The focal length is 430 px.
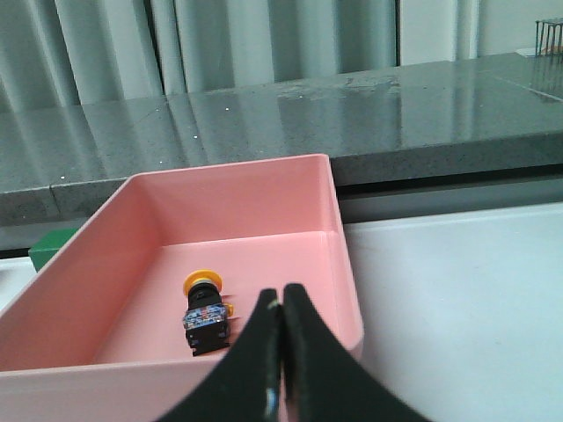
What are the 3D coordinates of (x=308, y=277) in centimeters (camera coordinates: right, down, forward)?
(3.1, 8.0, 45.3)

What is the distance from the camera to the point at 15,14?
1090 millimetres

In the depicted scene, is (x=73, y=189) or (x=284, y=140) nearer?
(x=73, y=189)

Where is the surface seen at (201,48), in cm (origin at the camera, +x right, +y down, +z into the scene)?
(-19.2, -38.0, 108.8)

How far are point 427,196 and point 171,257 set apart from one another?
1.071 ft

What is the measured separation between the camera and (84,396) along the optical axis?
244 millimetres

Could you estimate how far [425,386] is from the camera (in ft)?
1.04

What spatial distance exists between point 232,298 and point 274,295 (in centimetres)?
34.0

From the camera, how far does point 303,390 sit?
2.71 inches

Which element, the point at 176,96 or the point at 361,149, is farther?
the point at 176,96

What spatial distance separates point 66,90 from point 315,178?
90.4 centimetres

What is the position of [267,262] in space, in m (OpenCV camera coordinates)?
(-0.012, 0.070, 0.490)

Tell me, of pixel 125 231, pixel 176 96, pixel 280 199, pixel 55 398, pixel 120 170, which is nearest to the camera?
pixel 55 398

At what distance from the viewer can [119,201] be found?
47.4 cm

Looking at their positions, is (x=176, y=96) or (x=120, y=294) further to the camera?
(x=176, y=96)

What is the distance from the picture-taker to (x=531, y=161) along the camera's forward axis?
1.679 ft

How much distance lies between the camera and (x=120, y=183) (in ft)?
1.77

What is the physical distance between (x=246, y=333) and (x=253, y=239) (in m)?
0.46

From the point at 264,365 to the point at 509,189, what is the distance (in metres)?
0.54

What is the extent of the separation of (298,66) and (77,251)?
2.877ft

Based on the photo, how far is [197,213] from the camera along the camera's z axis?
0.54 metres

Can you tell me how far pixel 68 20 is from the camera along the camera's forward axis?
3.486ft

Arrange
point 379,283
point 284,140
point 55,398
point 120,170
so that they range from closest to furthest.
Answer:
point 55,398 → point 379,283 → point 120,170 → point 284,140
